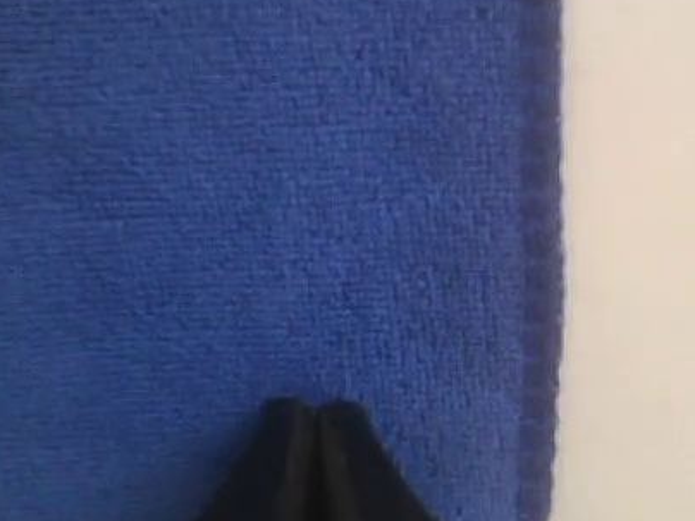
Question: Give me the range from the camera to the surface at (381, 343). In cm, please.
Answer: 11.6cm.

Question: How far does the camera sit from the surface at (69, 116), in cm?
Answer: 10.4cm.

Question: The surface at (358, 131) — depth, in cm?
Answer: 10.8cm.

